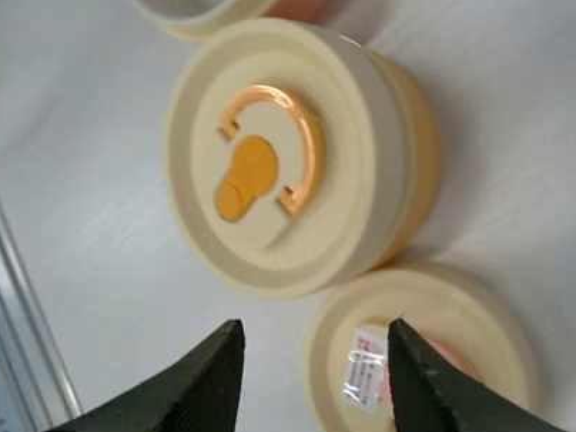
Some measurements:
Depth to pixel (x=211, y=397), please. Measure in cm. Roughly 10.6 cm
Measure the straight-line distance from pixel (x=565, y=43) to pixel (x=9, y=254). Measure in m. Roughly 0.427 m
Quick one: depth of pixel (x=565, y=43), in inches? Roughly 8.7 in
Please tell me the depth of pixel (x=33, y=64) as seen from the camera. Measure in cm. Roughly 42.3 cm
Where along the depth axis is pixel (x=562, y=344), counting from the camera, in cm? Roughly 23.0 cm
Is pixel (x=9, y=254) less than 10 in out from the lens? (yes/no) No
